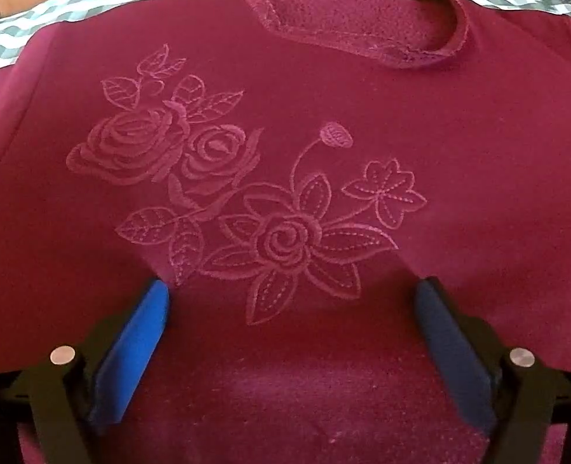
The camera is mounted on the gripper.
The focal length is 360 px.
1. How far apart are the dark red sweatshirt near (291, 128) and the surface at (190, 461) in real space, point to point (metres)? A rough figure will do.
0.12m
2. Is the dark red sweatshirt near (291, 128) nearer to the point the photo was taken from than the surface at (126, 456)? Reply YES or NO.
NO
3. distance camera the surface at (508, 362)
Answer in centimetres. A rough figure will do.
7cm
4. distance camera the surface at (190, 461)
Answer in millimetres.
85mm
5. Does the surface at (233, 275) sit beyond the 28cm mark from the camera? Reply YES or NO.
NO
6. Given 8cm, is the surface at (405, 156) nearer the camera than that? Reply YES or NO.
NO
